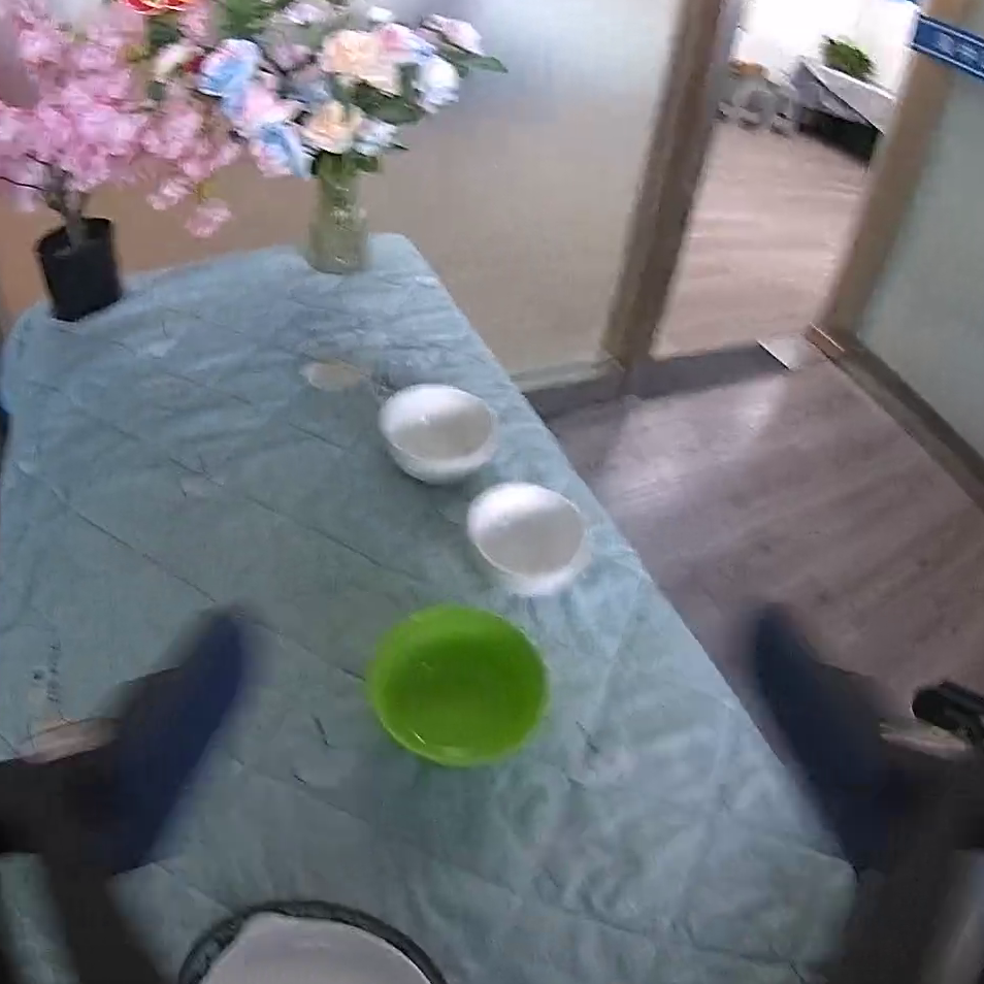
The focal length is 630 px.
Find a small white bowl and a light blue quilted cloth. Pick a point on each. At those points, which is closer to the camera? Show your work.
Small white bowl: at (437, 430), depth ≈ 69.3 cm
Light blue quilted cloth: at (637, 882), depth ≈ 35.8 cm
Comparison: 35.8 < 69.3
Closer to the camera: light blue quilted cloth
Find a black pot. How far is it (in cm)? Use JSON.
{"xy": [82, 276], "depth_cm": 71.6}
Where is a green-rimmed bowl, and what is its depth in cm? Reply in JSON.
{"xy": [454, 682], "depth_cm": 46.4}
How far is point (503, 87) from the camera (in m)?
0.993
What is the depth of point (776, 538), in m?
1.291
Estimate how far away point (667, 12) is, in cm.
101.2
